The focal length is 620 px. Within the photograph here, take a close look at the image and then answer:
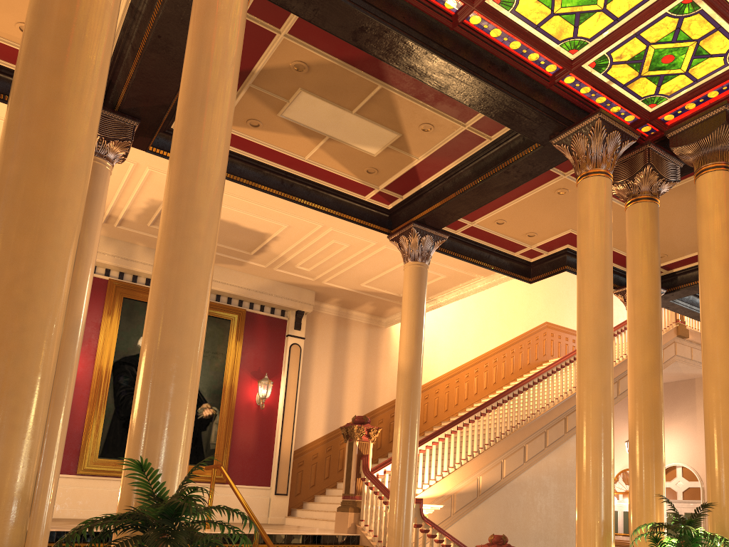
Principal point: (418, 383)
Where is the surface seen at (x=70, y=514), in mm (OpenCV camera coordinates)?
(-5607, 2152, 10190)

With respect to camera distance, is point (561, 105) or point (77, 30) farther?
point (561, 105)

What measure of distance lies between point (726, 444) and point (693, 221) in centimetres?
466

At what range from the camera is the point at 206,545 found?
2.68 m

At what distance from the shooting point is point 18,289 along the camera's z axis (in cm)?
245

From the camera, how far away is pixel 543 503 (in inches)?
460

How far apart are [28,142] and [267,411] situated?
1010 cm

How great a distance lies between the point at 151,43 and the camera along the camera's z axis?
18.2ft

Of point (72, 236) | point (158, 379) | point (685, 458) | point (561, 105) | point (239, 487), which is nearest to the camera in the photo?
point (72, 236)

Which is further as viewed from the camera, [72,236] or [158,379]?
[158,379]

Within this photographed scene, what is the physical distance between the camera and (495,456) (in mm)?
11028

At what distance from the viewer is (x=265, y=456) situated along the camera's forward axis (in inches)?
484

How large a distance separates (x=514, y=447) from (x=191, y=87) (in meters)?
8.73

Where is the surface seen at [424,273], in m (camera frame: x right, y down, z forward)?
(0.14, -1.59, 8.90)

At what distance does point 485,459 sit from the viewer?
10.9m

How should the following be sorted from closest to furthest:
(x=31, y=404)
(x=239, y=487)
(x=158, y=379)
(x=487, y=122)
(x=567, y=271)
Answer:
(x=31, y=404), (x=158, y=379), (x=487, y=122), (x=567, y=271), (x=239, y=487)

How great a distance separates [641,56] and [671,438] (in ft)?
42.7

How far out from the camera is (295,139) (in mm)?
7421

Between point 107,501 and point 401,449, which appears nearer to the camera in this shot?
point 401,449

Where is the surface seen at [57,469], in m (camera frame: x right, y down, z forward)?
(-3.43, 0.83, 5.98)

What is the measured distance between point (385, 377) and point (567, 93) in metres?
8.93

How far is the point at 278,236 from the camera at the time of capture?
1042 centimetres

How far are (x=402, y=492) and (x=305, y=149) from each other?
454 cm
